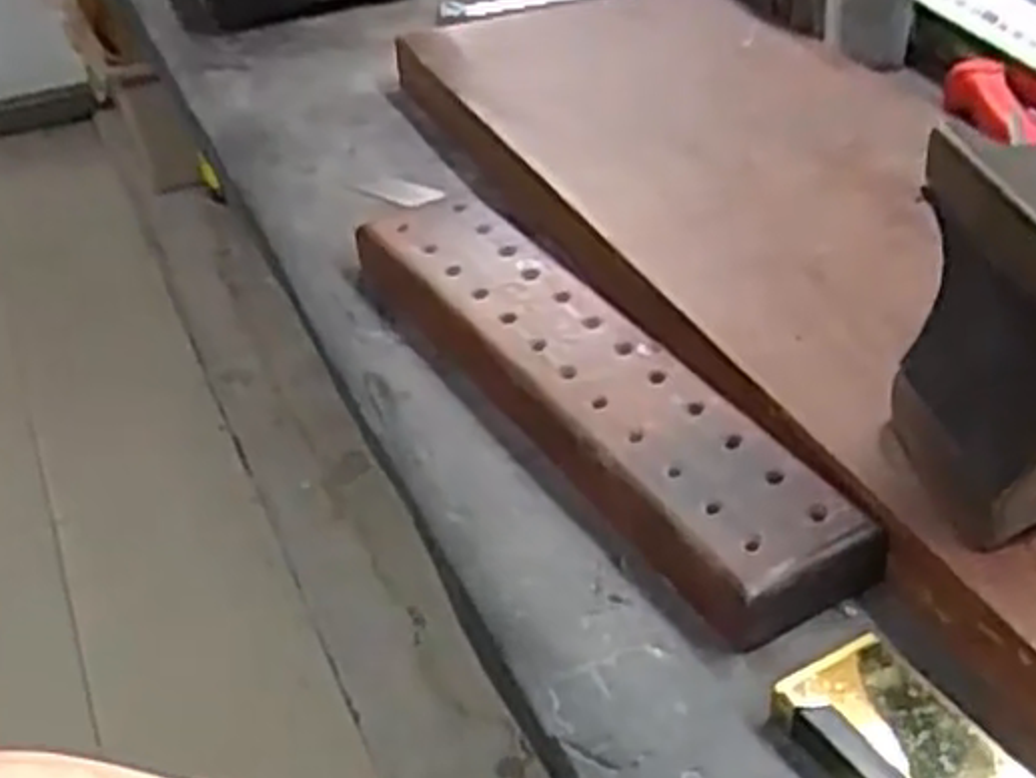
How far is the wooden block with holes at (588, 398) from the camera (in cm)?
42.6
